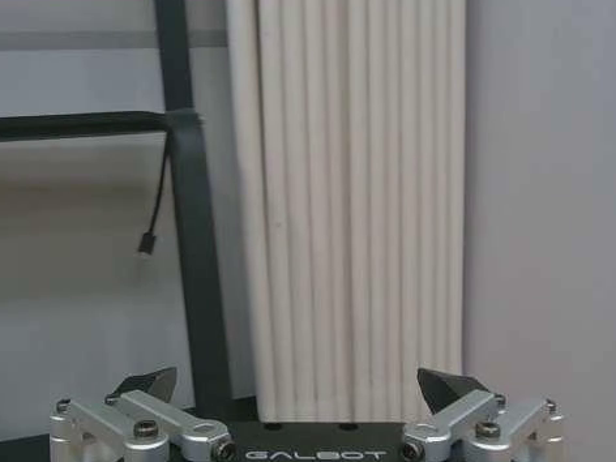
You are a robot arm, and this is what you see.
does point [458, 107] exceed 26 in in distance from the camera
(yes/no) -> Yes.
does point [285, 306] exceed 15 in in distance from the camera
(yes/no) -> Yes.
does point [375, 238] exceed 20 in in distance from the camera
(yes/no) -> Yes.
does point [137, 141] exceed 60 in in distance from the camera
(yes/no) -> No.
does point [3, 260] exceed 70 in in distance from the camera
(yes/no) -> No.
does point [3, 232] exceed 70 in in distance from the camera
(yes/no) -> No.
